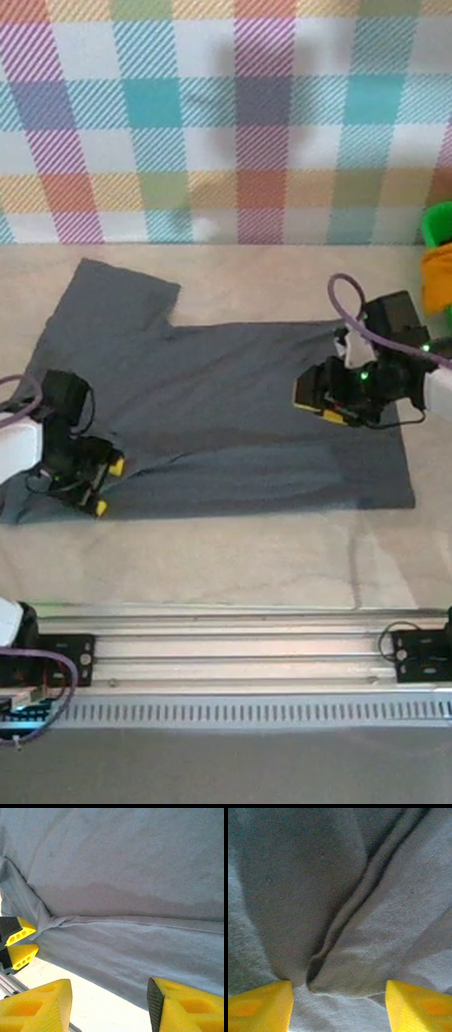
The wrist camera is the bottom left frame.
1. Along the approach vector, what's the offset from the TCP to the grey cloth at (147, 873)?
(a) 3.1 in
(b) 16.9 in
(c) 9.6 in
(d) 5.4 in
(d) 5.4 in
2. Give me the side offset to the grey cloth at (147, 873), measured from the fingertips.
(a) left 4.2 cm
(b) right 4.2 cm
(b) right 4.2 cm
